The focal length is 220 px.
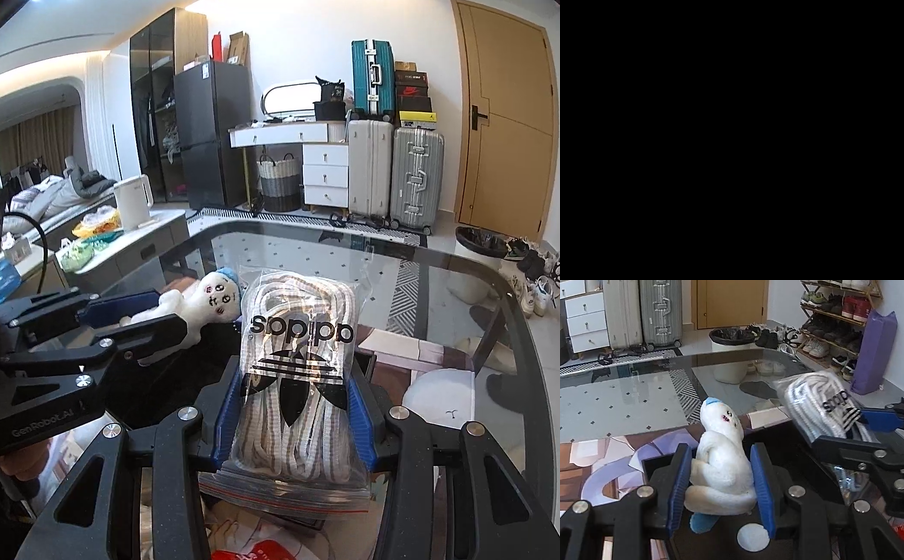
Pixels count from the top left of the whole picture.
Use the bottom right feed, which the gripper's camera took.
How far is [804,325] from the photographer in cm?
150.5

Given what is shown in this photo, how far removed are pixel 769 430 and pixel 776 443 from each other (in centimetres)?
2.1

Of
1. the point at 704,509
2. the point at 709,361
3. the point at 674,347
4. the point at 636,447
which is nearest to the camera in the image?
the point at 704,509

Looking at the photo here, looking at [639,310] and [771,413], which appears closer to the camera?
[771,413]

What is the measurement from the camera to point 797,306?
174.3cm

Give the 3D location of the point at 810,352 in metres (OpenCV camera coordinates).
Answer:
(0.601, -0.494, 1.558)

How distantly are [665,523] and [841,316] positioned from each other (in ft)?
4.796

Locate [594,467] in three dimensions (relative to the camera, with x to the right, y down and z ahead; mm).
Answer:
(-154, 59, 211)

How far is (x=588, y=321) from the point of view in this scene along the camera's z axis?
4.025ft

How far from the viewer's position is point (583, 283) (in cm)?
104.8

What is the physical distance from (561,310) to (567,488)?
72.87 inches

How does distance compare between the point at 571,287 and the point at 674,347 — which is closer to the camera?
the point at 571,287

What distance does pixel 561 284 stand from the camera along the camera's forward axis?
965mm

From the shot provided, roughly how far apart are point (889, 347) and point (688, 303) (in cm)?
171.0

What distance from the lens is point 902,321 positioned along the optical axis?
0.937m

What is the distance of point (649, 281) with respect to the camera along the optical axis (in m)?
1.222

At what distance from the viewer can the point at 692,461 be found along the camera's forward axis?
0.114m
